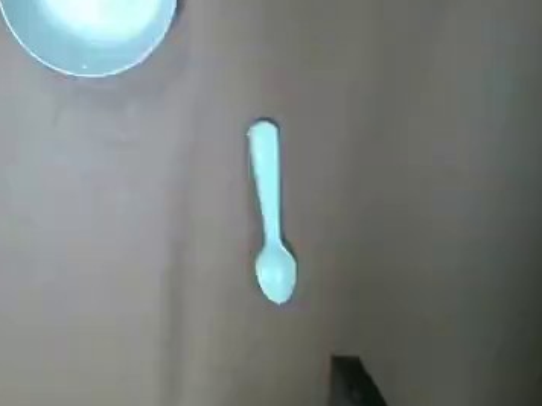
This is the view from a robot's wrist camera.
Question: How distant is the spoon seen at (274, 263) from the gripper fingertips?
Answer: roughly 356 millimeters

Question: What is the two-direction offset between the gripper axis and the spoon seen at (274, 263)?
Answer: right by 73 millimeters, down by 69 millimeters

